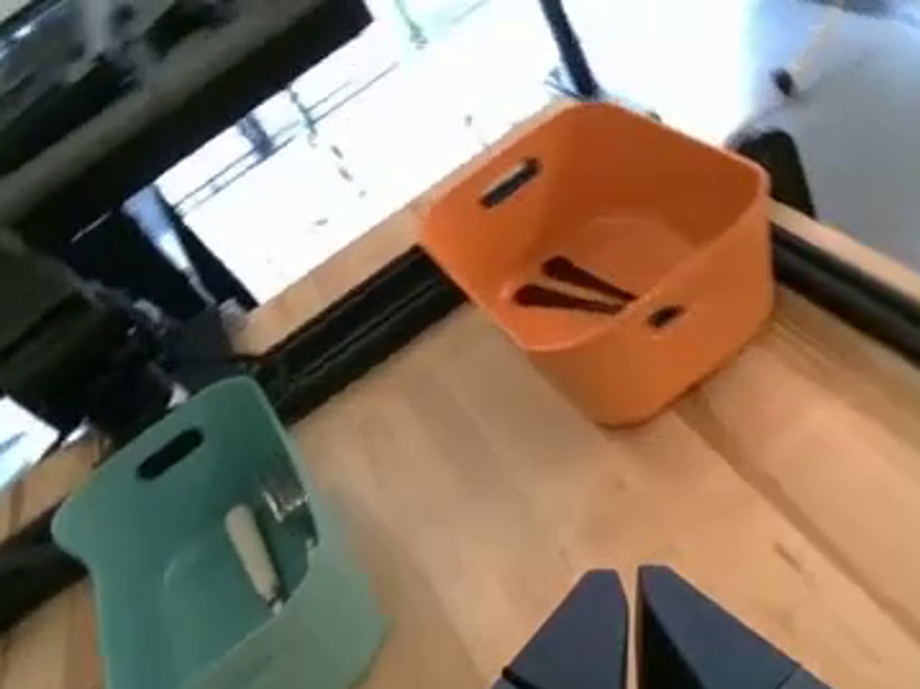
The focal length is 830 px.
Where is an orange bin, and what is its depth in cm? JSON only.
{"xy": [593, 234], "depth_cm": 55.5}
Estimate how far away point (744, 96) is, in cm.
221.3
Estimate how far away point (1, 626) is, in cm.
56.8
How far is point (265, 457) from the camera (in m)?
0.513
